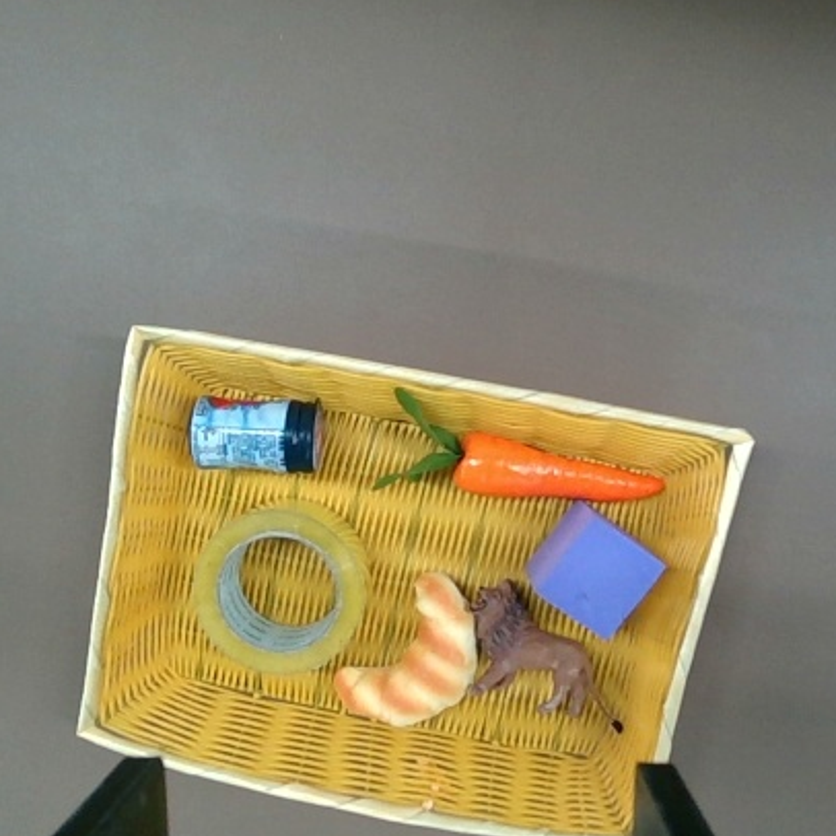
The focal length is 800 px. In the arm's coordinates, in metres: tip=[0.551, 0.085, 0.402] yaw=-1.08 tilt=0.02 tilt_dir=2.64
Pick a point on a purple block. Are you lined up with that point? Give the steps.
Purple block: at (589, 571)
Spot straight below the gripper: (449, 504)
Offset right in the picture ≈ 0.089 m
Offset up in the picture ≈ -0.034 m
Picture right, in the arm's axes = (cos(yaw), sin(yaw)) = (cos(-1.08), sin(-1.08)) = (0.471, -0.882)
Picture up, in the arm's axes = (-sin(yaw), cos(yaw)) = (0.882, 0.471)
Move = offset right × picture right + offset up × picture up = 0.089 × (0.471, -0.882) + (-0.034) × (0.882, 0.471) = (0.012, -0.095) m
New position = tip + move = (0.551, 0.085) + (0.012, -0.095) = (0.563, -0.010) m
Length of the move = √(0.012² + (-0.095)²) = 0.096 m
Lined up (within 0.02 m)? 0.096 ≥ 0.02, so no
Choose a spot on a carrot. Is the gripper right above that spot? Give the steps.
Carrot: at (493, 466)
Spot straight below the gripper: (449, 504)
Offset right in the picture ≈ 0.029 m
Offset up in the picture ≈ 0.030 m
Picture right, in the arm's axes = (cos(yaw), sin(yaw)) = (cos(-1.08), sin(-1.08)) = (0.471, -0.882)
Picture up, in the arm's axes = (-sin(yaw), cos(yaw)) = (0.882, 0.471)
Move = offset right × picture right + offset up × picture up = 0.029 × (0.471, -0.882) + 0.030 × (0.882, 0.471) = (0.040, -0.011) m
New position = tip + move = (0.551, 0.085) + (0.040, -0.011) = (0.591, 0.074) m
Length of the move = √(0.040² + (-0.011)²) = 0.041 m
Lined up (within 0.02 m)? 0.041 ≥ 0.02, so no
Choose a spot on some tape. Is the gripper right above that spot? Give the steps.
Tape: at (260, 643)
Spot straight below the gripper: (449, 504)
Offset right in the picture ≈ -0.126 m
Offset up in the picture ≈ -0.088 m
Picture right, in the arm's axes = (cos(yaw), sin(yaw)) = (cos(-1.08), sin(-1.08)) = (0.471, -0.882)
Picture up, in the arm's axes = (-sin(yaw), cos(yaw)) = (0.882, 0.471)
Move = offset right × picture right + offset up × picture up = -0.126 × (0.471, -0.882) + (-0.088) × (0.882, 0.471) = (-0.137, 0.070) m
New position = tip + move = (0.551, 0.085) + (-0.137, 0.070) = (0.414, 0.155) m
Length of the move = √((-0.137)² + 0.070²) = 0.154 m
Lined up (within 0.02 m)? 0.154 ≥ 0.02, so no
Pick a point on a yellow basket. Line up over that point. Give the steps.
Yellow basket: at (493, 767)
Spot straight below the gripper: (449, 504)
Offset right in the picture ≈ 0.029 m
Offset up in the picture ≈ -0.182 m
Picture right, in the arm's axes = (cos(yaw), sin(yaw)) = (cos(-1.08), sin(-1.08)) = (0.471, -0.882)
Picture up, in the arm's axes = (-sin(yaw), cos(yaw)) = (0.882, 0.471)
Move = offset right × picture right + offset up × picture up = 0.029 × (0.471, -0.882) + (-0.182) × (0.882, 0.471) = (-0.147, -0.111) m
New position = tip + move = (0.551, 0.085) + (-0.147, -0.111) = (0.404, -0.026) m
Length of the move = √((-0.147)² + (-0.111)²) = 0.184 m
Lined up before moving (within 0.02 m)? 0.184 ≥ 0.02, so no
